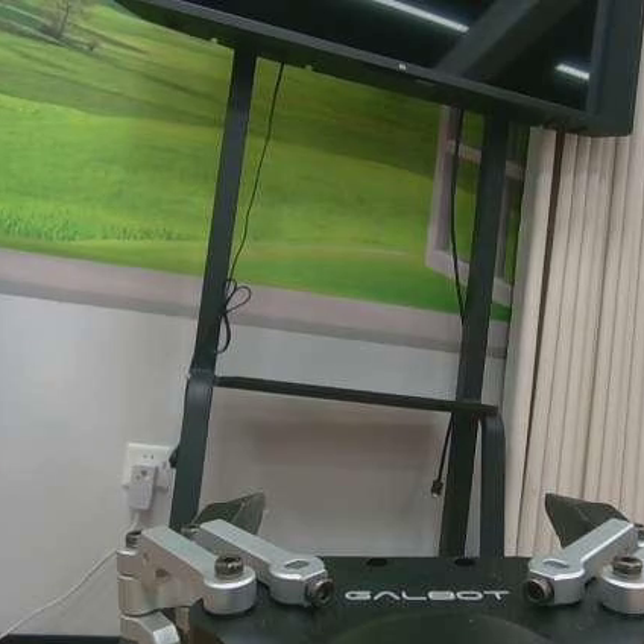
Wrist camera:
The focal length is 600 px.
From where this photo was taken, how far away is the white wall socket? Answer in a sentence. The white wall socket lies at roughly 114.6 cm from the camera.
